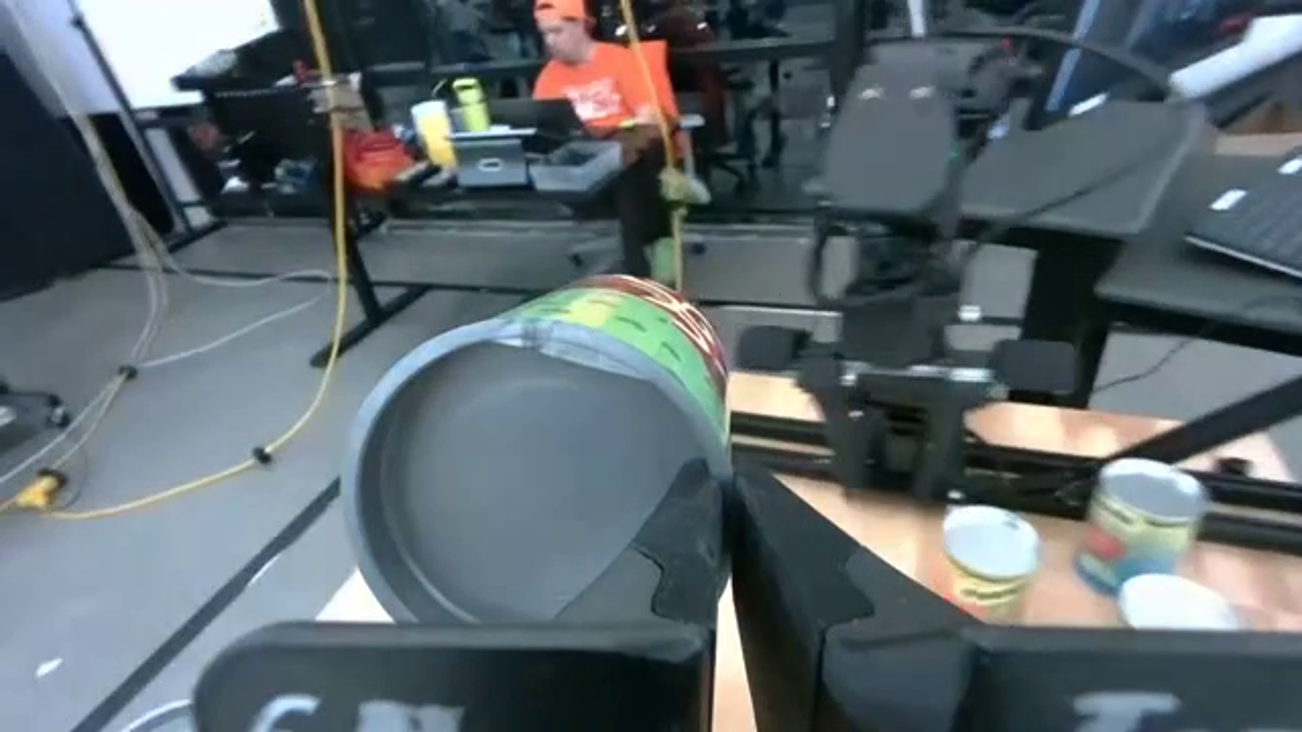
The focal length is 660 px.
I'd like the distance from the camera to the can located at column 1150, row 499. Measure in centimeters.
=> 49.8 cm.
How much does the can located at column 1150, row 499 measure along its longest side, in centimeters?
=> 10.1 cm.
